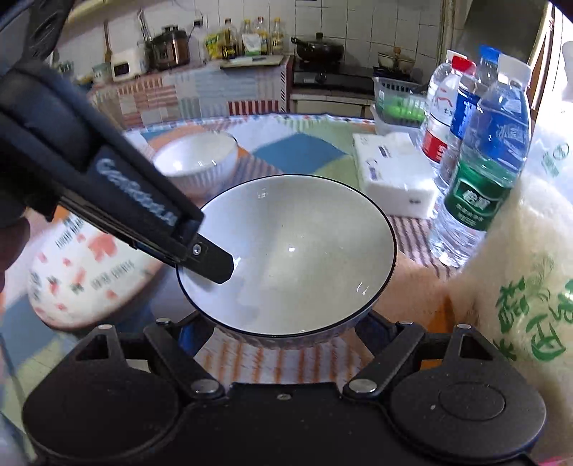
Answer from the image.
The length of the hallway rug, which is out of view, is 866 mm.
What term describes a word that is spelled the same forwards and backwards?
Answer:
A palindrome
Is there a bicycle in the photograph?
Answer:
No, there is no bicycle in the photograph.
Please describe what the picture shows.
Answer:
A black gripper holds a white bowl with a dark rim above a table, with plastic bottles to the right and a kitchen counter in the background.
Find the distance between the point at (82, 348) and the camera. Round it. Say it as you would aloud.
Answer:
six centimetres
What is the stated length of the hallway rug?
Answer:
The stated length of the hallway rug is 866 mm.
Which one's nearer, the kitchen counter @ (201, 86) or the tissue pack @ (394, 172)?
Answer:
the tissue pack
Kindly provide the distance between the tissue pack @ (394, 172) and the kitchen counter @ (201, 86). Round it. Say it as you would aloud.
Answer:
one hundred eighteen centimetres
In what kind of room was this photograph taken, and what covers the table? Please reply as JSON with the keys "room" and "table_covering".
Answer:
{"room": "kitchen", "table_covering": "patterned tablecloth"}
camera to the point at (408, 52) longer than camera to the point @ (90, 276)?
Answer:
yes
